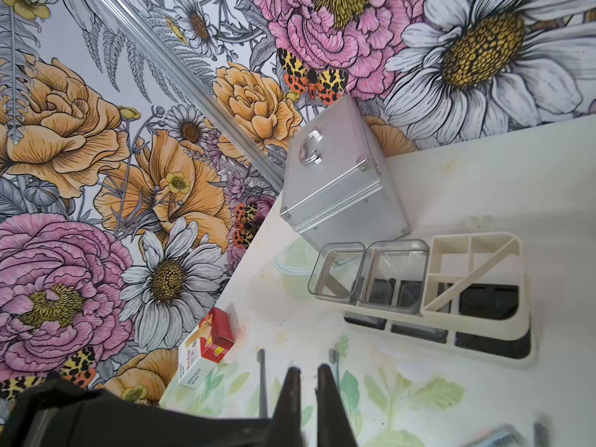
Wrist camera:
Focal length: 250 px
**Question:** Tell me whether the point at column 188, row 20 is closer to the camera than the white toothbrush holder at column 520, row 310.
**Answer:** no

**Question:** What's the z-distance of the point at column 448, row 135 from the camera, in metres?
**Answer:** Around 0.485 metres.

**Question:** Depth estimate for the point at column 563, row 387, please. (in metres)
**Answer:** I'd say 0.217 metres.

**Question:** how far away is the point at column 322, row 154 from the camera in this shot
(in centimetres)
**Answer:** Depth: 42.6 centimetres.

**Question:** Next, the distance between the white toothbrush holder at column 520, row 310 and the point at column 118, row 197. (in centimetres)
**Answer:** Straight line: 76.2 centimetres.

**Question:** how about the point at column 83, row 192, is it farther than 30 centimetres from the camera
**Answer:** yes

